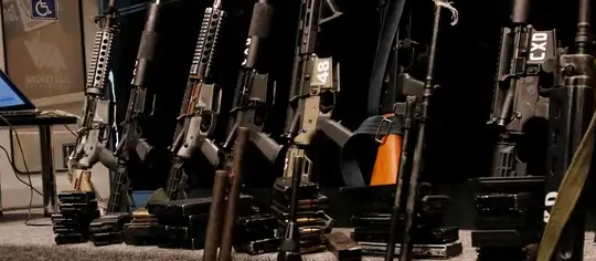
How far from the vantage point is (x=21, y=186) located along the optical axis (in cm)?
406

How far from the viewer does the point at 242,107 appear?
102 inches

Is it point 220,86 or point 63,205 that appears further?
point 220,86

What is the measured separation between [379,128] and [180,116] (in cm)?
80

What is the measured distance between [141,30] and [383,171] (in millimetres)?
1724

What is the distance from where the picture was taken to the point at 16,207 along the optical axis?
3893 mm

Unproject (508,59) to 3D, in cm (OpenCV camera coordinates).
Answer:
(50, -17, 212)

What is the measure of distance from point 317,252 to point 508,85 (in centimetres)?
63

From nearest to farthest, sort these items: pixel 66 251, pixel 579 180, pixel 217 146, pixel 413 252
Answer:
pixel 579 180, pixel 413 252, pixel 66 251, pixel 217 146

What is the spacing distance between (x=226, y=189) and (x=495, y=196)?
0.61m

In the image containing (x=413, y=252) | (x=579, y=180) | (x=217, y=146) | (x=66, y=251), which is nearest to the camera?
(x=579, y=180)

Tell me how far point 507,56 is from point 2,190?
8.92 ft

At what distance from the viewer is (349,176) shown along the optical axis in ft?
8.65

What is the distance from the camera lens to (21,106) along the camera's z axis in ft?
10.4

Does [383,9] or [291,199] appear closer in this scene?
[291,199]

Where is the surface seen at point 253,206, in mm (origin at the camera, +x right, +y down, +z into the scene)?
(-115, 191, 2109)

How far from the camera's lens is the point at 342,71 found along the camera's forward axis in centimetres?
293

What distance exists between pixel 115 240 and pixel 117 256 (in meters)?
0.15

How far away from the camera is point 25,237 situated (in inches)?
102

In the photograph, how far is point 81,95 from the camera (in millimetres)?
4445

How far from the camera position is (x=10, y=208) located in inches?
150

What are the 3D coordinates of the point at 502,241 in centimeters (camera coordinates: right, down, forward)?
(38, 21, 165)

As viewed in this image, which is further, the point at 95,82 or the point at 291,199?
the point at 95,82
